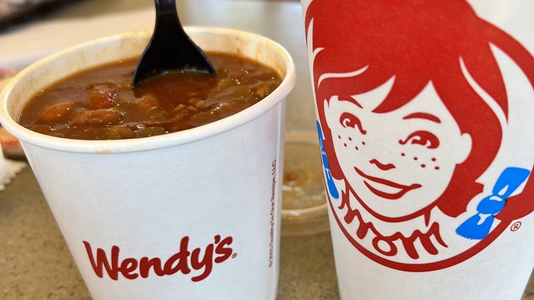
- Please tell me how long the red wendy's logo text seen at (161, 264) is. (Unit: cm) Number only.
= 4.8
